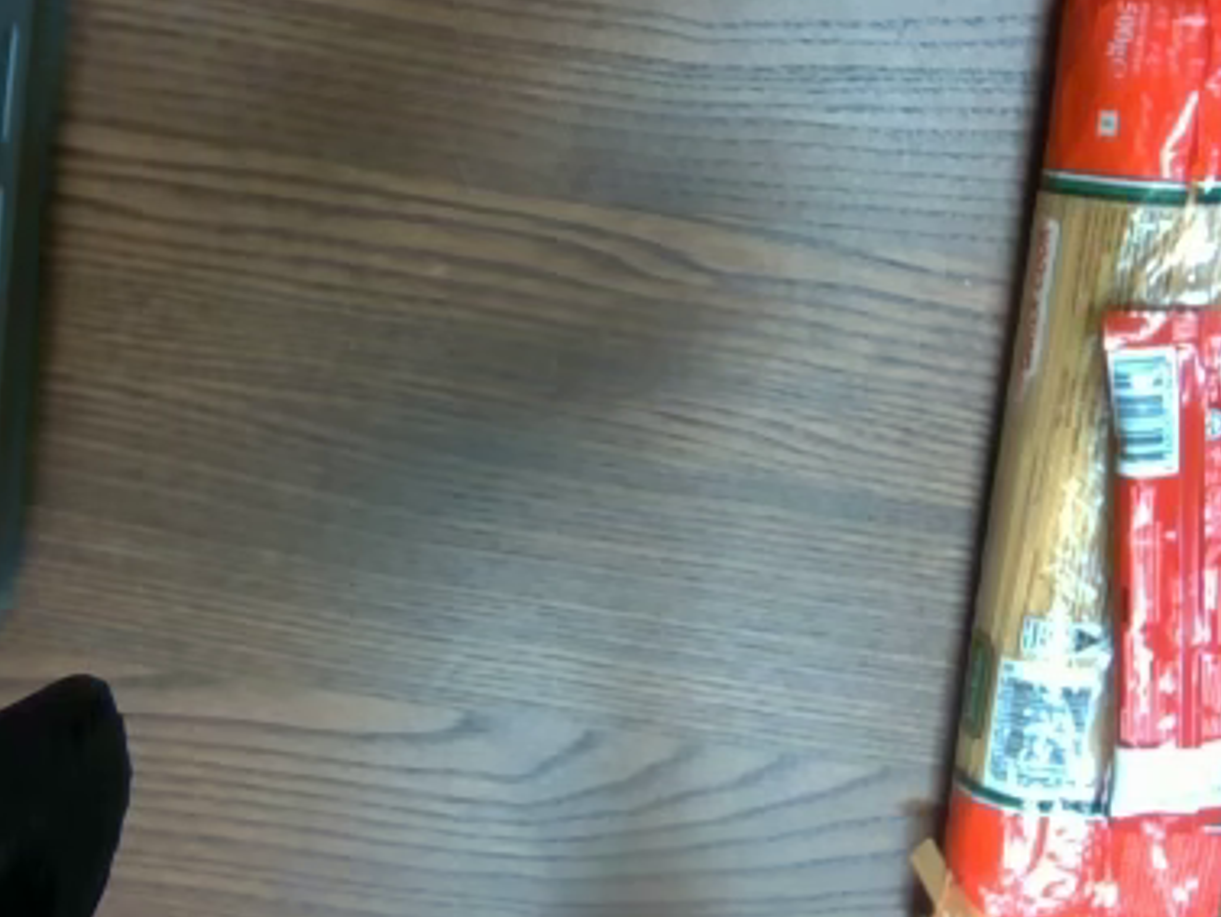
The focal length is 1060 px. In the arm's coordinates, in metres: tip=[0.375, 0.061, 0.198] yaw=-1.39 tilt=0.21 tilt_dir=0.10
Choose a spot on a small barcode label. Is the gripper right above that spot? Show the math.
Small barcode label: pixel (1148, 364)
Where the gripper would land: (652, 307)
Gap right in the image ≈ 0.121 m
Gap up in the image ≈ -0.006 m
Image right, in the arm's axes = (cos(yaw), sin(yaw)) = (cos(-1.39), sin(-1.39)) = (0.180, -0.984)
Image up, in the arm's axes = (-sin(yaw), cos(yaw)) = (0.984, 0.180)
Move = gap right * image right + gap up * image up = 0.121 * (0.180, -0.984) + (-0.006) * (0.984, 0.180) = (0.016, -0.120) m
Goal = tip + move = (0.375, 0.061) + (0.016, -0.120) = (0.391, -0.059) m
Distance to move = sqrt(0.016^2 + (-0.120)^2) = 0.121 m
Lined up (within 0.02 m)? 0.121 >= 0.02, so no
